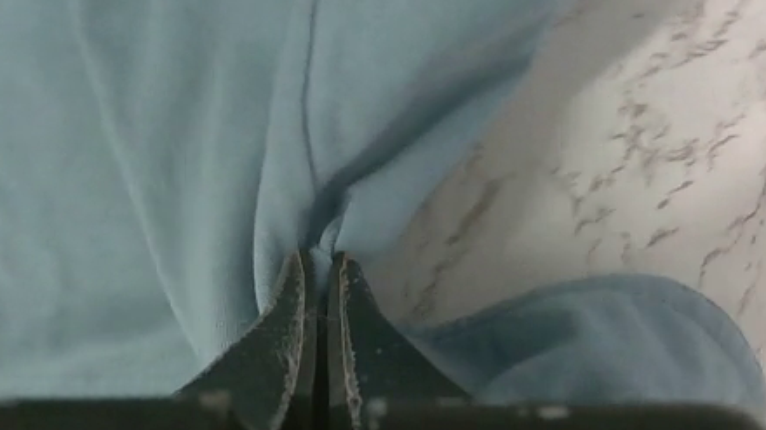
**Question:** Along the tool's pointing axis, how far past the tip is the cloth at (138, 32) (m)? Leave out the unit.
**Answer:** 0.11

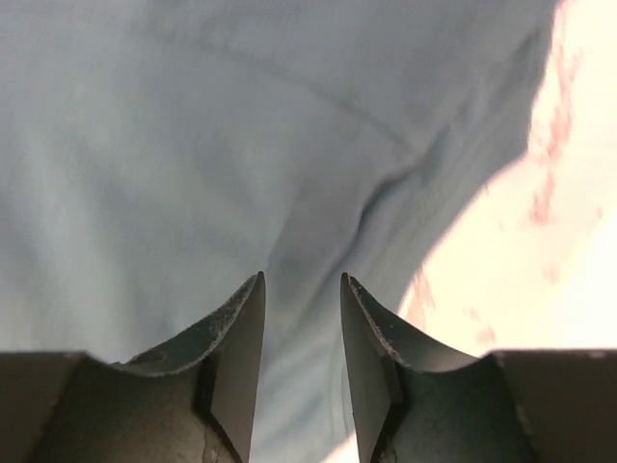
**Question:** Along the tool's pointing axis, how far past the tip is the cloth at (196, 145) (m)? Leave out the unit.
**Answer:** 0.04

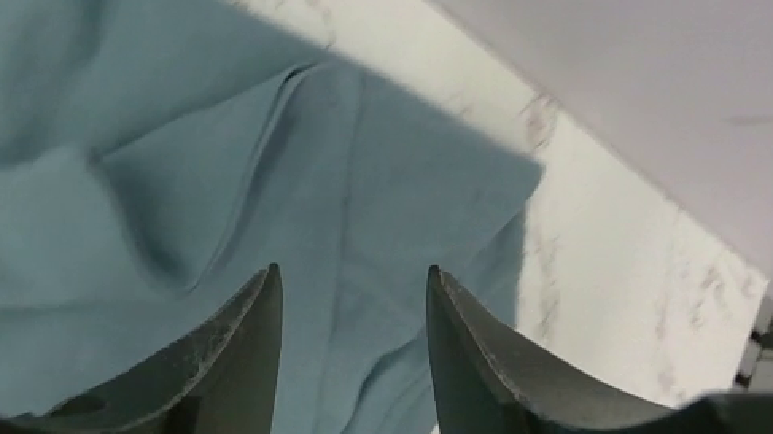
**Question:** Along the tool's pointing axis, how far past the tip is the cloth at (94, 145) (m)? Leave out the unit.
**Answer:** 0.08

